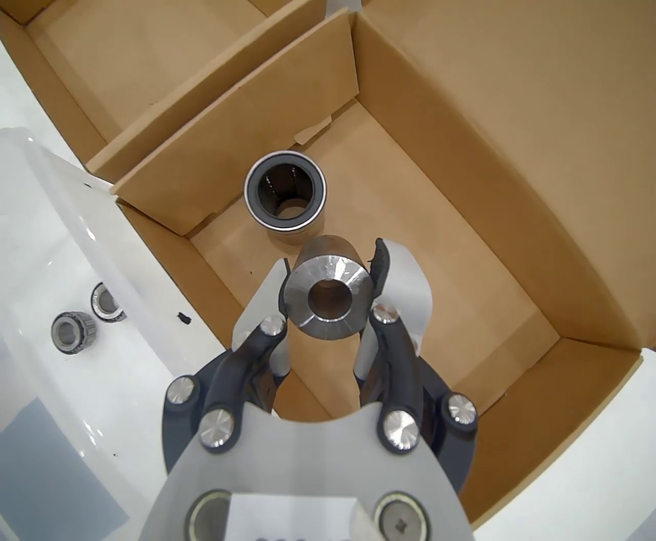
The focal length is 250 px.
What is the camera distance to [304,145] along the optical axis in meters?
0.216

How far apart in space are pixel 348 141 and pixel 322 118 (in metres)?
0.030

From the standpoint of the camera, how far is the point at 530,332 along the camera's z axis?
20.1 cm

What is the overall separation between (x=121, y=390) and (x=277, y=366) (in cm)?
22.3

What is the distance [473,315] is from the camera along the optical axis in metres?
0.204

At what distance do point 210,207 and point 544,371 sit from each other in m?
0.311

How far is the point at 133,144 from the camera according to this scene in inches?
6.18

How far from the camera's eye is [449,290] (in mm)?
206

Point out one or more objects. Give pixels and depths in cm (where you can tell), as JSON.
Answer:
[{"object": "white plastic tray", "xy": [41, 214]}, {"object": "plain silver metal cylinder", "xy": [328, 303], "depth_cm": 10.6}]

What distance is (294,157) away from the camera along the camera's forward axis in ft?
0.480

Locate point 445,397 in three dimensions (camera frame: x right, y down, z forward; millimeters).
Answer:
(37, 40, 69)

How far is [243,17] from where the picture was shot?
22.3cm

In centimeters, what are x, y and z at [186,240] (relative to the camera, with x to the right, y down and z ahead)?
(-11.7, -1.8, 21.2)

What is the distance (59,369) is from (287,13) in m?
0.363

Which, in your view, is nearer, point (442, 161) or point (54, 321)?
point (442, 161)

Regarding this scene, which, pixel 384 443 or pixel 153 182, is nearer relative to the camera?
pixel 384 443

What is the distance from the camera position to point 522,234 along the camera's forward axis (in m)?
0.163

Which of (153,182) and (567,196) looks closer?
(567,196)
